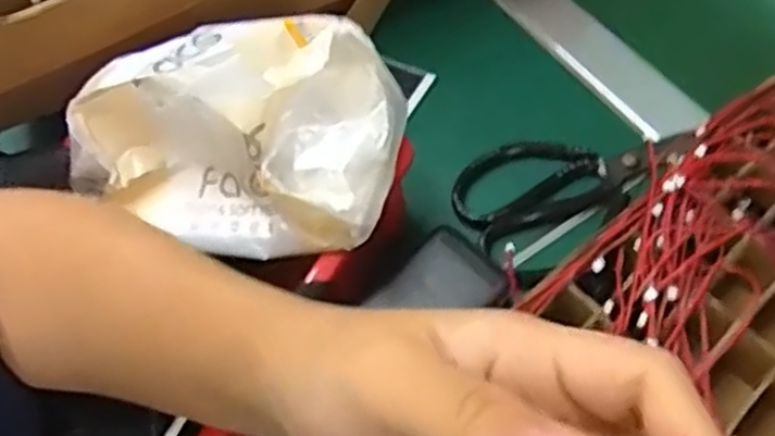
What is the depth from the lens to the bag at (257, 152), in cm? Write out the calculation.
Opposite edges: (66, 122), (407, 122)
Actual size parallel to the image plane ≈ 16.6 cm
Apparent size = 407 − 66 = 341 px
Focal length ≈ 770 px
Distance = focal length × actual size / apparent size = 770 × 16.6 / 341 = 37.5 cm
